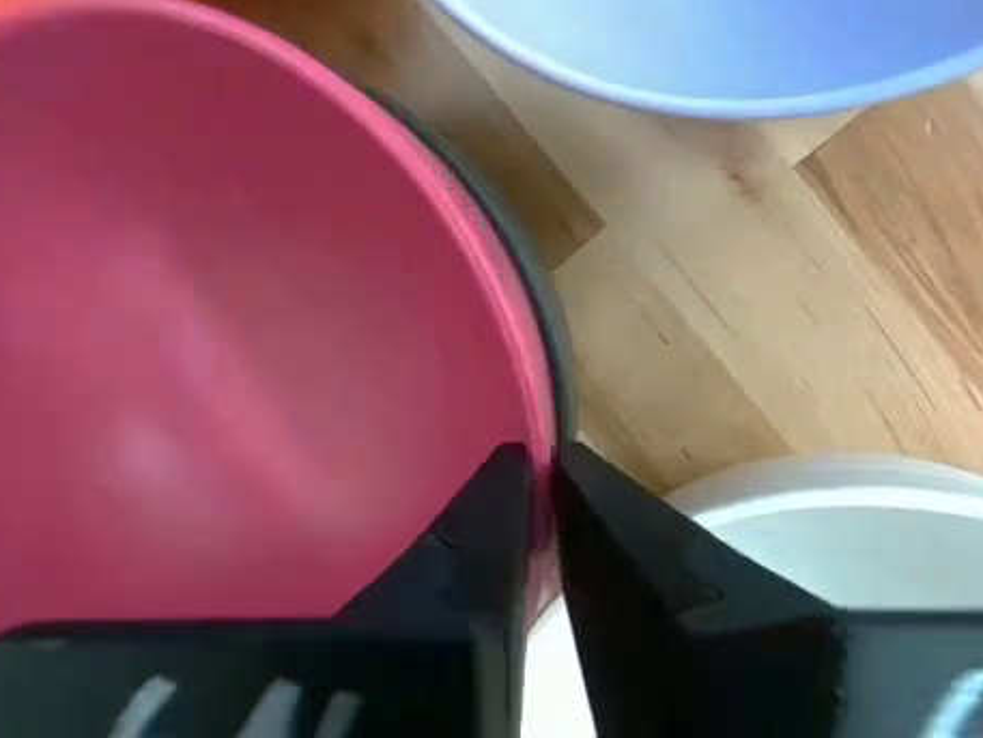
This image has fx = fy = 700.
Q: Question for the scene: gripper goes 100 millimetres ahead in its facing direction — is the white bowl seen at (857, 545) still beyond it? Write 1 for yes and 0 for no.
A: 0
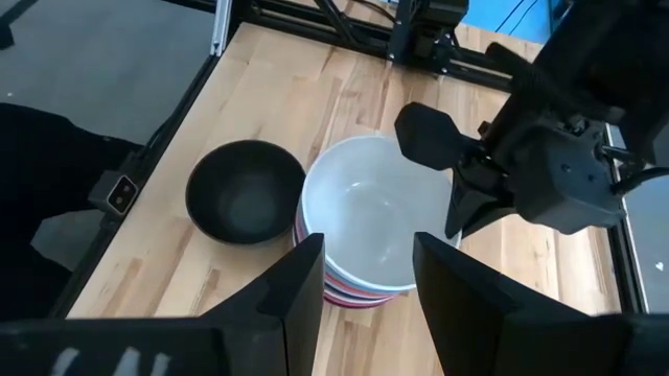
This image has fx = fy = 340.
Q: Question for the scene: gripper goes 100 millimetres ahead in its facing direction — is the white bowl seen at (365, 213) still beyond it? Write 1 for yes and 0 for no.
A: 1
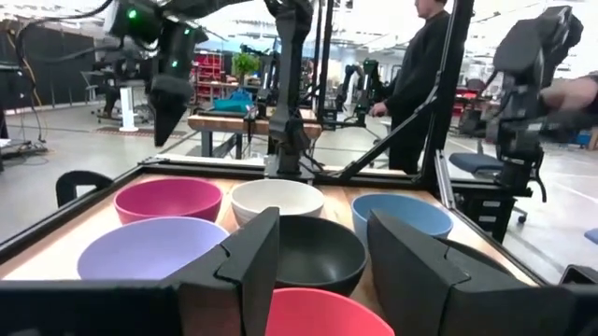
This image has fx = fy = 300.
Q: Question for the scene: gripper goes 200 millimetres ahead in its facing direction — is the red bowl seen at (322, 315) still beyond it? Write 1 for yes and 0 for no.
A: 0
